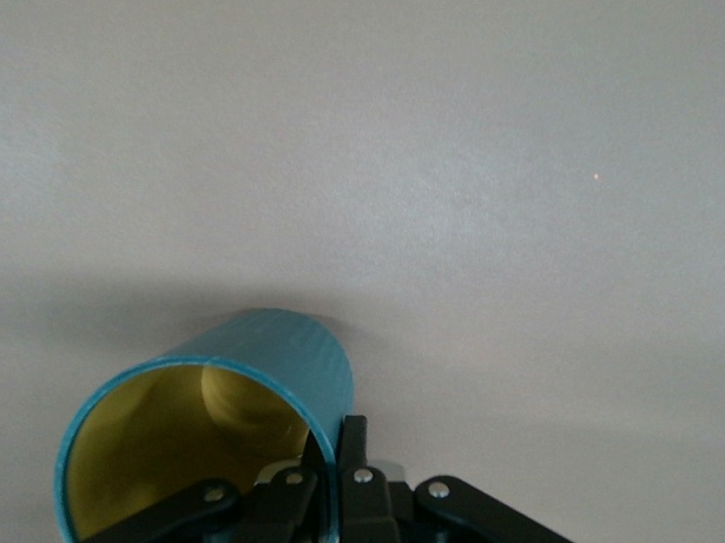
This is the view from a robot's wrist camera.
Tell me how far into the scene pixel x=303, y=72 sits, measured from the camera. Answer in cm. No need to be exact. 22
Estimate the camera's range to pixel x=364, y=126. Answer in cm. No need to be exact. 22
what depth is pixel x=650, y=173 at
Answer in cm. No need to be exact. 23
